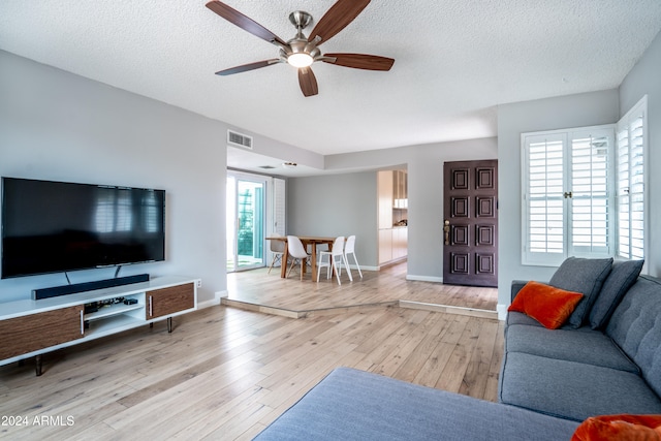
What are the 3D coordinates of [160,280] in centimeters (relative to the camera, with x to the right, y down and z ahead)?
(-179, 63, 348)

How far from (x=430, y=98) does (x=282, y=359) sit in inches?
121

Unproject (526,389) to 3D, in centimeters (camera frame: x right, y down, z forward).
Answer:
(84, 72, 141)

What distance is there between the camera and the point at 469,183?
534 cm

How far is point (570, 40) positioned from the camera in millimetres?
2494

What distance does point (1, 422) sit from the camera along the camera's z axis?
1887 mm

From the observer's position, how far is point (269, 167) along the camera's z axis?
6.53 metres

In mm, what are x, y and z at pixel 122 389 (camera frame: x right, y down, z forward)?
(-1421, 1156, 2248)

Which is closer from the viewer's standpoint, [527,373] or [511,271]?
[527,373]

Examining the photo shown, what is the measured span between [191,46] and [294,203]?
5572 mm

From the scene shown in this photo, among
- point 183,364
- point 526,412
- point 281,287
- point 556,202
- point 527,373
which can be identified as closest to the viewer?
point 526,412

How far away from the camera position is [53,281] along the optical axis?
2.92 metres

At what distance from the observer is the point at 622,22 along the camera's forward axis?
225 centimetres

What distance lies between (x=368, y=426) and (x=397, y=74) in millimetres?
2892

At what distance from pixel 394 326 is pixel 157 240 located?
2.74 metres

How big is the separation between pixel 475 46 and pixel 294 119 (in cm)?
244

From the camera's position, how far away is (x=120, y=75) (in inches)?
122

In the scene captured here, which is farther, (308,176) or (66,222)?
(308,176)

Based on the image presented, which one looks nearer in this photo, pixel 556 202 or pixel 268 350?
pixel 268 350

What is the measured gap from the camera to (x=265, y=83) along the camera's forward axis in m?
3.25

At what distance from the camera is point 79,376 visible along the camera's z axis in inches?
96.4

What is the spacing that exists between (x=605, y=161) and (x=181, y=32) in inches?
159

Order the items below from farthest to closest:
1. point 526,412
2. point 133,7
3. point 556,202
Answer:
point 556,202
point 133,7
point 526,412
